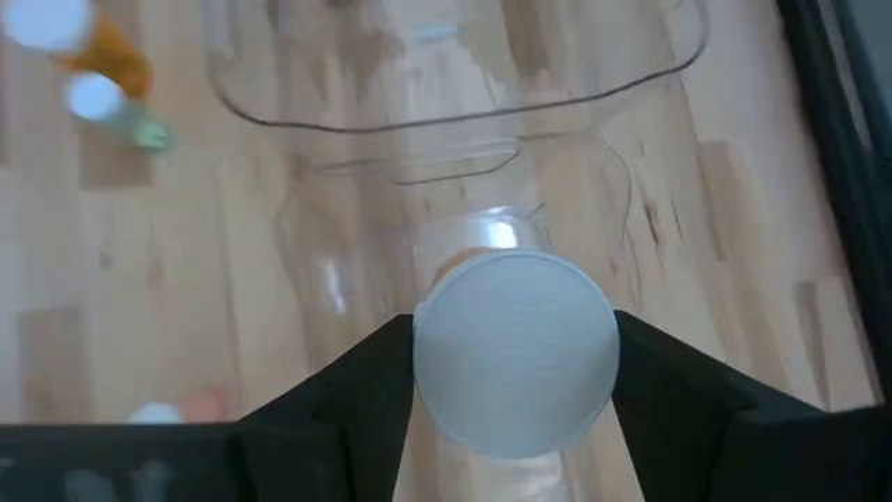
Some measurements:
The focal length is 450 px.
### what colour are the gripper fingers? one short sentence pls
The gripper fingers are black.

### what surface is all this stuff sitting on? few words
a light wood surface

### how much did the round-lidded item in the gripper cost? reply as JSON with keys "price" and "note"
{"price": null, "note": "can't tell the price from the photo"}

### From fingertips to the white cap located at (514, 347), what's the distance? [cm] Just the number.
1.5

